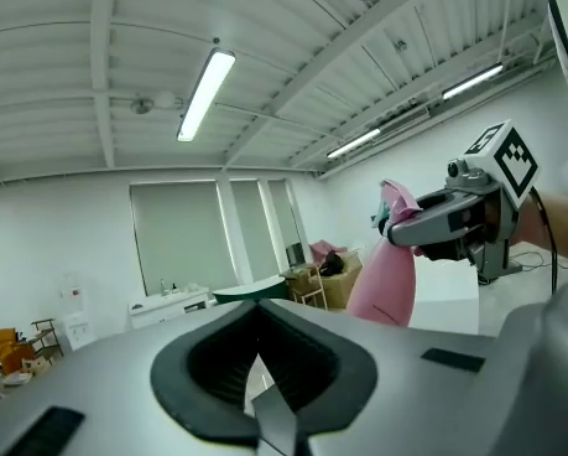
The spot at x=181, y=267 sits 99.7 inches from the camera.
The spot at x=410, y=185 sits 152.6 inches from the camera.
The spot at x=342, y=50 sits 50.6 inches from the camera.
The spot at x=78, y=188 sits 61.3 inches from the camera.
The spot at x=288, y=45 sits 48.9 inches from the camera.
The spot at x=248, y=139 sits 97.3 inches from the camera.
